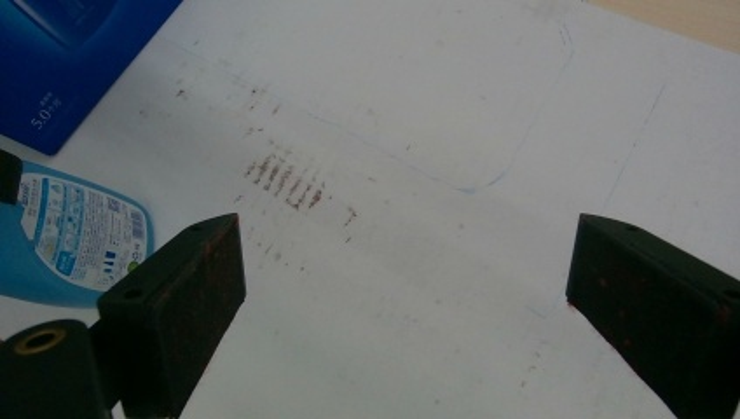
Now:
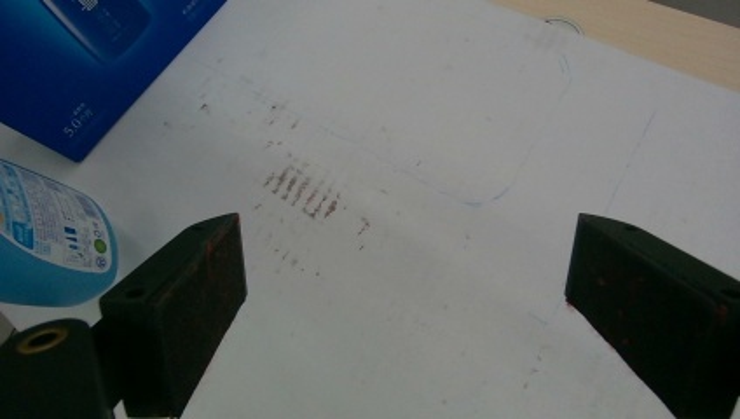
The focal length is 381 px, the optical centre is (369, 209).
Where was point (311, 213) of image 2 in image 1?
[295, 204]
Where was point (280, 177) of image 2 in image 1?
[261, 166]
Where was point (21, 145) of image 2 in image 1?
out of view
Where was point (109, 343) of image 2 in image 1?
on the gripper
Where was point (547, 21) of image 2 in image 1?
out of view
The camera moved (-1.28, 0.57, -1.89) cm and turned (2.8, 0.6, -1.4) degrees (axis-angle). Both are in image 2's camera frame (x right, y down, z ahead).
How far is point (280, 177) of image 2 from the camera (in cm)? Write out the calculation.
In image 1: (261, 166)
Lens distortion: small
Corrected for the turn = (261, 166) rotated by (-2.8, -0.6, 1.4) degrees = (258, 182)
Shift in x = 258 - 280 = -22 px
Pixels from centre = 258 - 369 = -111 px
Depth = (focal length * move right - pixels from centre * move ahead) / shift = (381 * (-1.28) - (-111) * (-1.89)) / (-22) = (-487.68 - 209.79) / (-22) = -697.47 / (-22) = 31.7 cm
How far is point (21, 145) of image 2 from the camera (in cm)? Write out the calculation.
In image 1: out of view, so can't triangulate
Depth by eye ~ 37.6 cm
